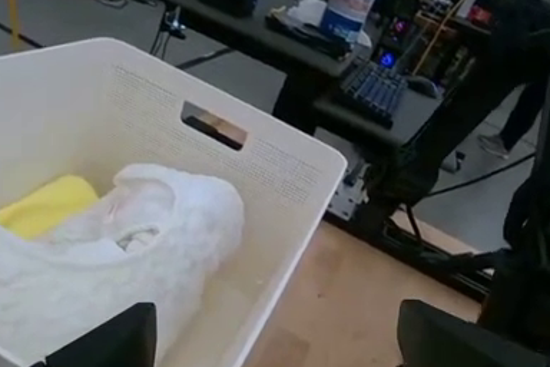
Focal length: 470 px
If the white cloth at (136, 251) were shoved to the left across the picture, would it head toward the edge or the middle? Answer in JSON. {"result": "the edge"}
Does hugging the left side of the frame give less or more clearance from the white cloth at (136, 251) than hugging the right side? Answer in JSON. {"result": "less"}
